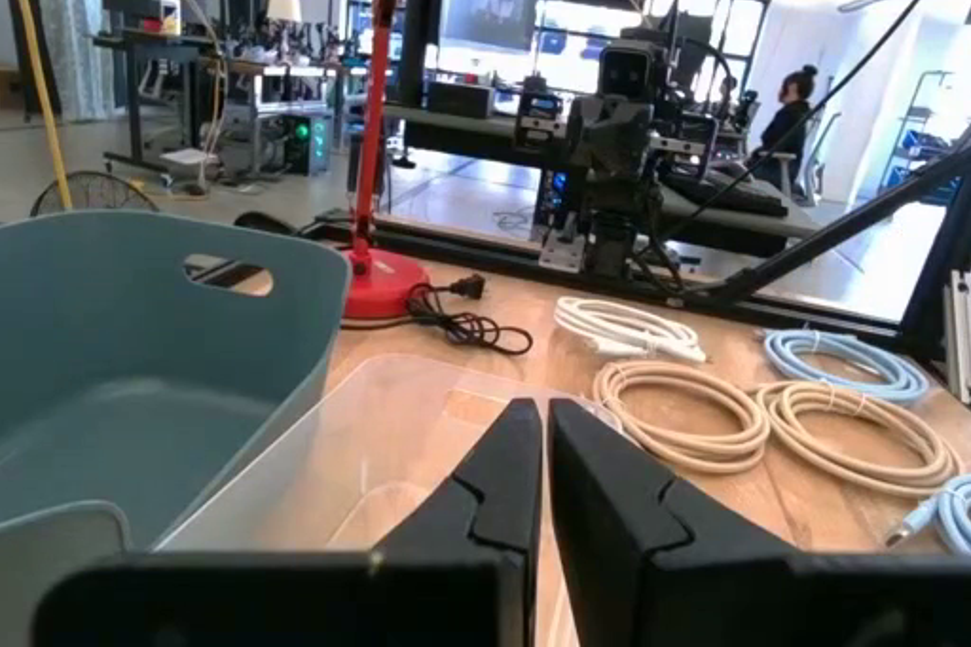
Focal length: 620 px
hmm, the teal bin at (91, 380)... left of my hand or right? Left.
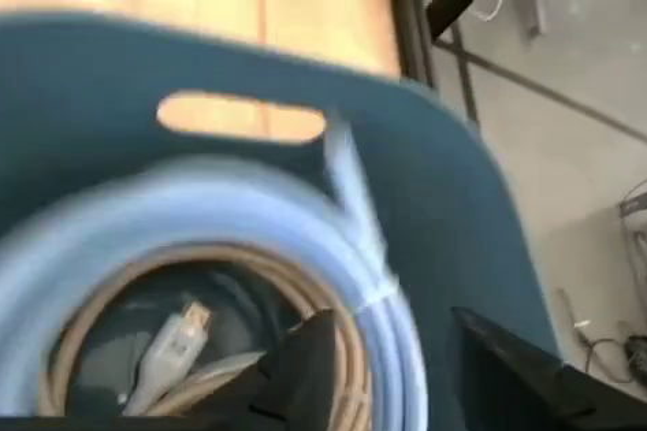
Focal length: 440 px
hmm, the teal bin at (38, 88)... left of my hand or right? Left.
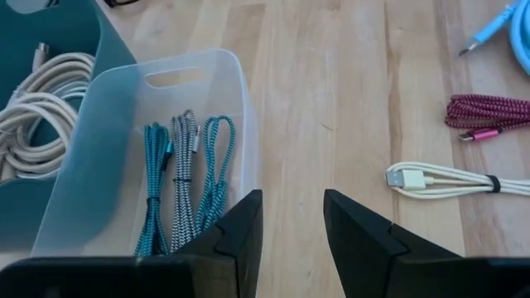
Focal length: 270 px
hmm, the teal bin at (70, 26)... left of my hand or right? Left.
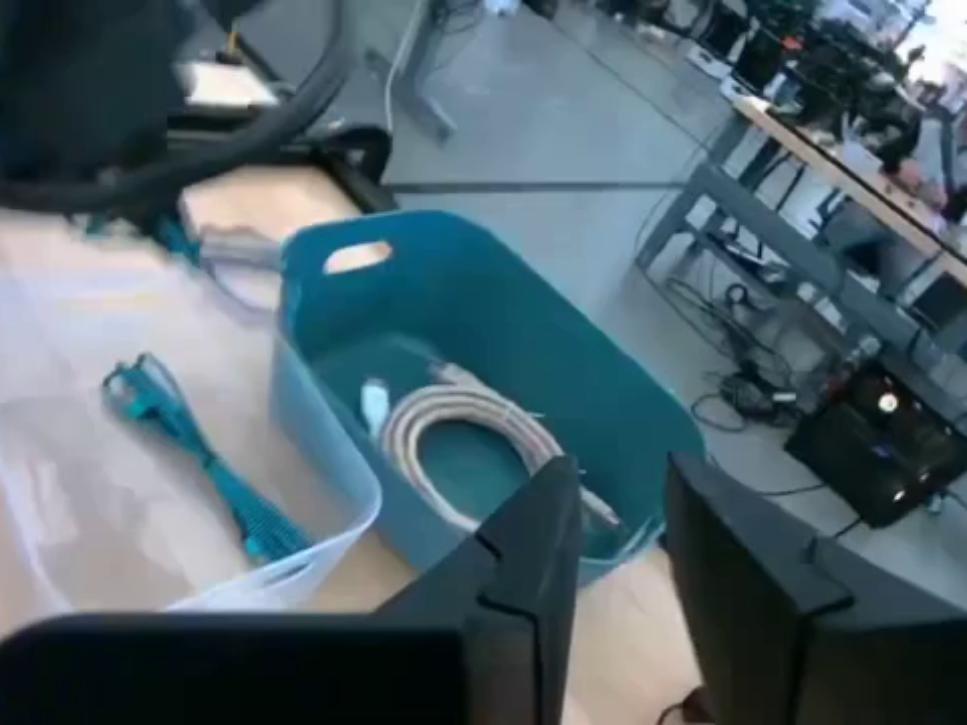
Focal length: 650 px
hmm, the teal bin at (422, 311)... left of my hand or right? Left.
